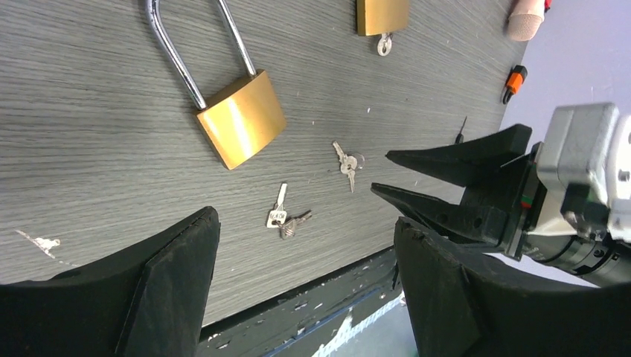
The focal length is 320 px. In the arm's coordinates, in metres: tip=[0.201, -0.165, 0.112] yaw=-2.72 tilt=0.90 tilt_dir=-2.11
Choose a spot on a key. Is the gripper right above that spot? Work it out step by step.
Key: pixel (277, 217)
Where the gripper would land: (199, 164)
Error right in the image ≈ 0.061 m
Error up in the image ≈ -0.066 m
Image right, in the arm's axes = (cos(yaw), sin(yaw)) = (cos(-2.72), sin(-2.72)) = (-0.912, -0.409)
Image up, in the arm's axes = (-sin(yaw), cos(yaw)) = (0.409, -0.912)
Move = error right × image right + error up × image up = 0.061 × (-0.912, -0.409) + (-0.066) × (0.409, -0.912) = (-0.083, 0.035) m
Goal = tip + move = (0.201, -0.165) + (-0.083, 0.035) = (0.118, -0.130) m
Length of the move = √((-0.083)² + 0.035²) = 0.090 m
Lined up (within 0.02 m)? 0.090 ≥ 0.02, so no
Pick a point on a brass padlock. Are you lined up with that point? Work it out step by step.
Brass padlock: pixel (382, 14)
Where the gripper would land: (199, 164)
Error right in the image ≈ 0.170 m
Error up in the image ≈ 0.097 m
Image right, in the arm's axes = (cos(yaw), sin(yaw)) = (cos(-2.72), sin(-2.72)) = (-0.912, -0.409)
Image up, in the arm's axes = (-sin(yaw), cos(yaw)) = (0.409, -0.912)
Move = error right × image right + error up × image up = 0.170 × (-0.912, -0.409) + 0.097 × (0.409, -0.912) = (-0.115, -0.158) m
Goal = tip + move = (0.201, -0.165) + (-0.115, -0.158) = (0.086, -0.323) m
Length of the move = √((-0.115)² + (-0.158)²) = 0.195 m
Lined up (within 0.02 m)? 0.195 ≥ 0.02, so no
